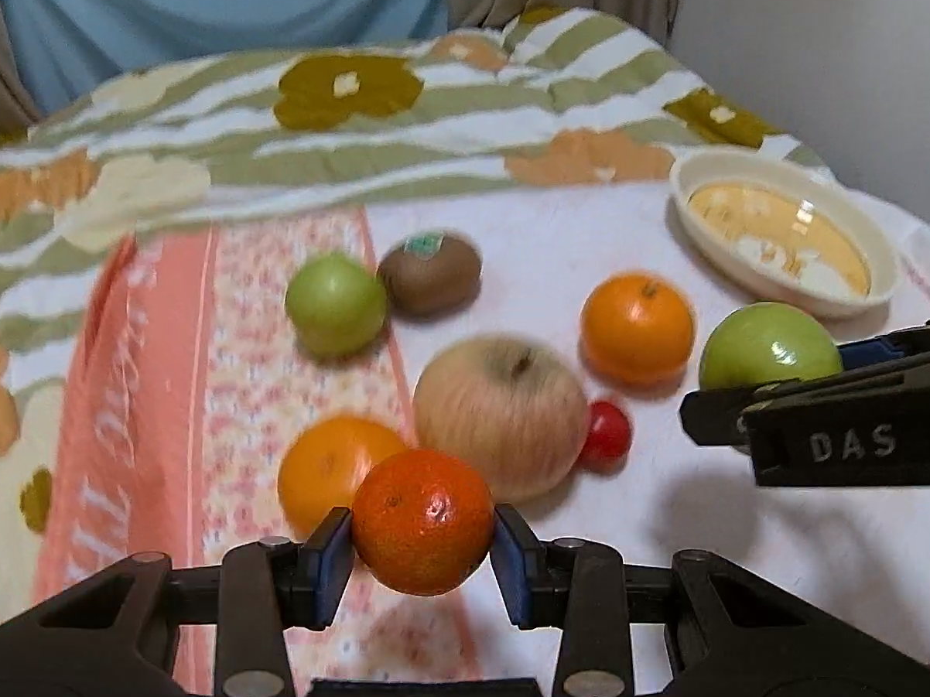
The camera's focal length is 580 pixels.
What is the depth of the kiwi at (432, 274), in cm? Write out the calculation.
Actual size ≈ 4.7 cm
Opposite edges: (418, 233), (445, 311)
Size in the image = sqrt((445 - 418)^2 + (311 - 233)^2) = 83 px
Depth = focal length * actual size / size in the image = 580 * 4.7 / 83 = 32.8 cm
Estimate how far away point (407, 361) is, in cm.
30.8
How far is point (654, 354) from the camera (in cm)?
26.6
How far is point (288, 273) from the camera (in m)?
0.360
